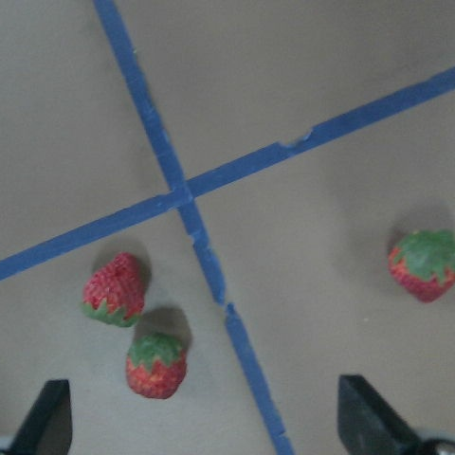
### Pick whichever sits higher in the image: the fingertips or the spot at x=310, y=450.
In the image, the fingertips appear higher than the spot at x=310, y=450.

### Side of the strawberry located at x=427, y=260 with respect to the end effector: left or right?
The strawberry located at x=427, y=260? right.

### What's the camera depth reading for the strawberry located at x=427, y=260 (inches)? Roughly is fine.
Approximately 8 inches.

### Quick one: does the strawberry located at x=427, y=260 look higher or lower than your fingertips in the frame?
The strawberry located at x=427, y=260 is higher in the frame.

